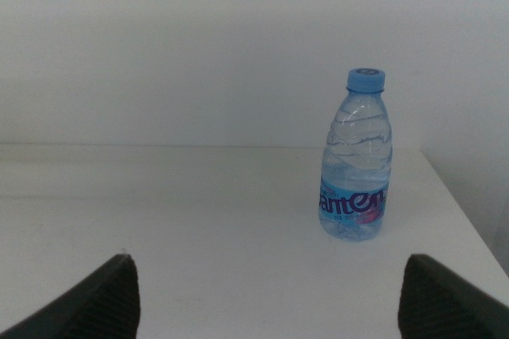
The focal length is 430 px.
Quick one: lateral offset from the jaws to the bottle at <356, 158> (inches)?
right: 3.7
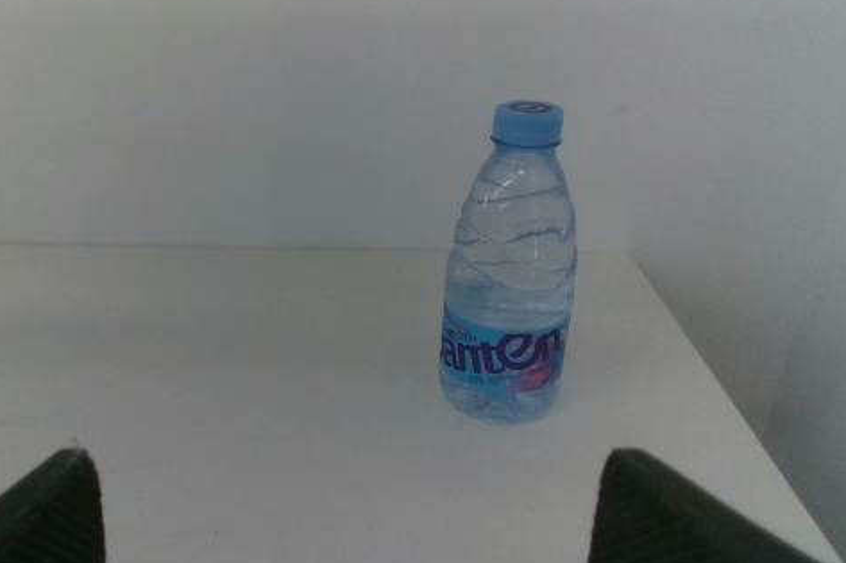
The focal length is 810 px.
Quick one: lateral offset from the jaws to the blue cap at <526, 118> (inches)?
right: 3.7
